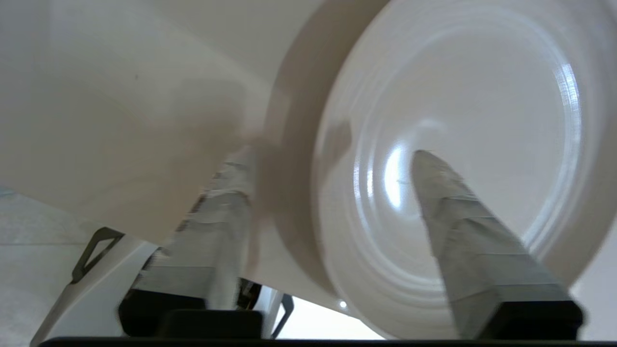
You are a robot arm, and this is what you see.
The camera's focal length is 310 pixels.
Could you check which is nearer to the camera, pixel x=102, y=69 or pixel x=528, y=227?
pixel x=102, y=69
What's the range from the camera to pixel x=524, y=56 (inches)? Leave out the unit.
7.0
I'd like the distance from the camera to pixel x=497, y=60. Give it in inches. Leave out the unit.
6.8
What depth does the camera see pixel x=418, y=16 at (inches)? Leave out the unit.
6.0
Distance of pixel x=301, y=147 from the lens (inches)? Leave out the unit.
6.1
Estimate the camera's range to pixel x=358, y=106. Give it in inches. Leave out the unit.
5.8
